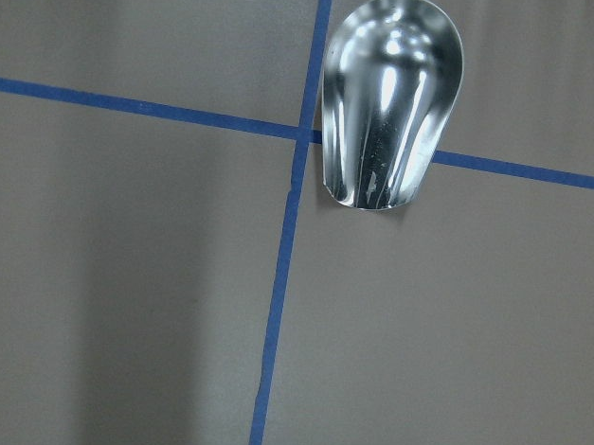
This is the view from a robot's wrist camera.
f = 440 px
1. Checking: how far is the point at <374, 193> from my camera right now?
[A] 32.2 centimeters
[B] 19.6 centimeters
[A] 32.2 centimeters
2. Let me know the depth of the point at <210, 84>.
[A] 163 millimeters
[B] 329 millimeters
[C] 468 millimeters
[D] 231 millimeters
[B] 329 millimeters
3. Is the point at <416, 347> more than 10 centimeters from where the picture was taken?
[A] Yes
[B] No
[A] Yes
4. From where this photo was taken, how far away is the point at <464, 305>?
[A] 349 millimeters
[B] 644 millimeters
[A] 349 millimeters
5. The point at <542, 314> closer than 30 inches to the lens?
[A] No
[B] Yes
[B] Yes
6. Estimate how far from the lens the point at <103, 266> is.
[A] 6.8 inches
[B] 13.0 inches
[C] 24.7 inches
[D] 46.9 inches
[B] 13.0 inches
